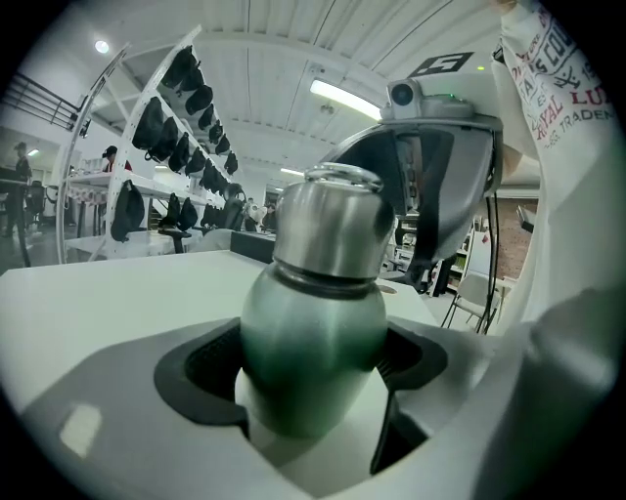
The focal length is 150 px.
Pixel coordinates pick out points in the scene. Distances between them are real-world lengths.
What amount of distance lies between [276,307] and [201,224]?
1689mm

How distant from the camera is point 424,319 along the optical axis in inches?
8.36

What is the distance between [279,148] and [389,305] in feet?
14.452

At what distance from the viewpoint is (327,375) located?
70 millimetres

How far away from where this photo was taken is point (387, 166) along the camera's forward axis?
0.358 feet

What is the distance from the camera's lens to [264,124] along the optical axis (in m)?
2.523

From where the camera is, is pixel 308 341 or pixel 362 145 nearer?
pixel 308 341

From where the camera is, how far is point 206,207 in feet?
4.454

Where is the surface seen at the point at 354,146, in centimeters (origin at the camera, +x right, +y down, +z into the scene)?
(3.5, -7.8, 10.0)

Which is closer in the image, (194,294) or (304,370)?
(304,370)

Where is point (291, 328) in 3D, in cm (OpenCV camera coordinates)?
(-1.0, 4.5, 7.4)

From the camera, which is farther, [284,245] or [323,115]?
[323,115]

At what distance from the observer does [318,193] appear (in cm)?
7.5

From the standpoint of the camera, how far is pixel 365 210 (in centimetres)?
7.5

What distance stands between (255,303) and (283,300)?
2.2 cm

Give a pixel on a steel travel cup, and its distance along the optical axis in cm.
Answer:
(311, 336), 7.2 cm

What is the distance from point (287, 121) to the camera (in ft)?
7.880

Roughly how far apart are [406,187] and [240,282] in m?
0.296
